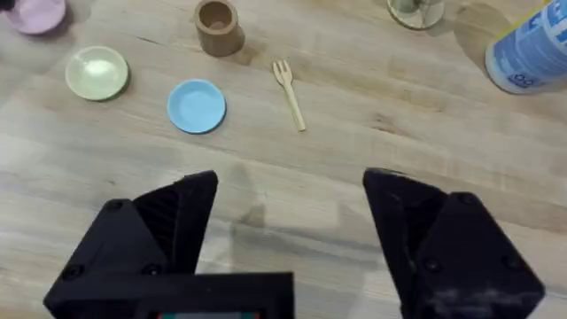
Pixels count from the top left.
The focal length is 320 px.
The blue plate @ (196, 100) is approximately 0.078 m in width.
